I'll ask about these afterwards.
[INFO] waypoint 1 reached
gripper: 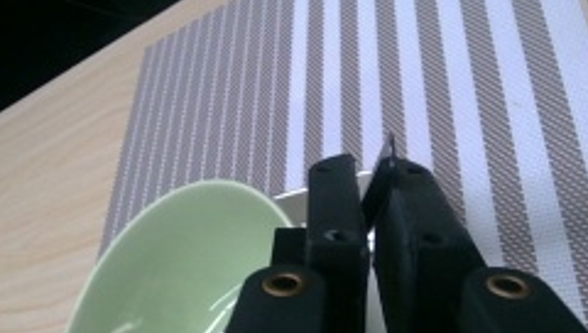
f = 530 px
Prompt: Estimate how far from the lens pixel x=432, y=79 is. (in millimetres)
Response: 244

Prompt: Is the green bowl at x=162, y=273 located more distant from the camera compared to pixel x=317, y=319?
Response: yes

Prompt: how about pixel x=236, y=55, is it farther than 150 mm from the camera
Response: yes

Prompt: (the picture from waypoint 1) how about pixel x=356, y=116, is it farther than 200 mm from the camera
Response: yes

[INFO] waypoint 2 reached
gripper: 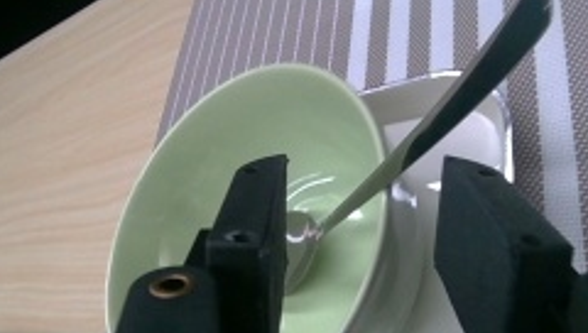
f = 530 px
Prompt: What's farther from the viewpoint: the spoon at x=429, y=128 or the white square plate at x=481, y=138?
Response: white square plate

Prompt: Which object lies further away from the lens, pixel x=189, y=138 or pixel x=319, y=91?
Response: pixel x=189, y=138

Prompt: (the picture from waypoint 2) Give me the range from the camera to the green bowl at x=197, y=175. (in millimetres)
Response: 221

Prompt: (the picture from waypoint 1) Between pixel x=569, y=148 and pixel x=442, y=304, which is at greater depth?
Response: pixel x=569, y=148

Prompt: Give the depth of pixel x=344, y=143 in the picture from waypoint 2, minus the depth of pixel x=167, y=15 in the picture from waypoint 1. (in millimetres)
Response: -237

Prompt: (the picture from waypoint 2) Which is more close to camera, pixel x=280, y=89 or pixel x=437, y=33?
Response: pixel x=280, y=89

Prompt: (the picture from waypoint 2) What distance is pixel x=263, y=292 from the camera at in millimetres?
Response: 77

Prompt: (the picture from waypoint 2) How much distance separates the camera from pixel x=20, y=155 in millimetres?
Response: 492

